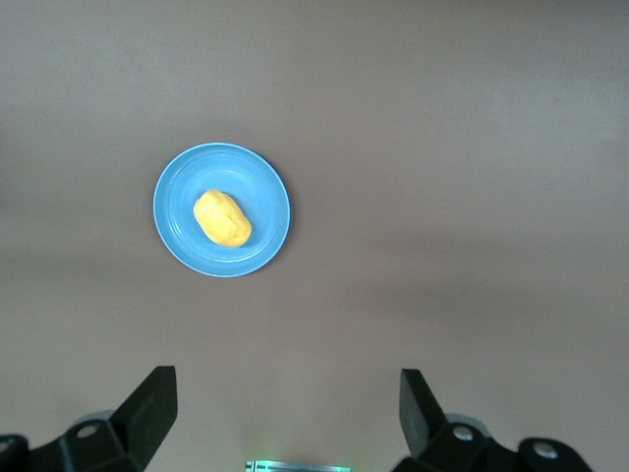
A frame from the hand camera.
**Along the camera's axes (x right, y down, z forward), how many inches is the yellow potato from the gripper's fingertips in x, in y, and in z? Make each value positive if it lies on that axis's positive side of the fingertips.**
(-4.8, -3.5, 14.1)

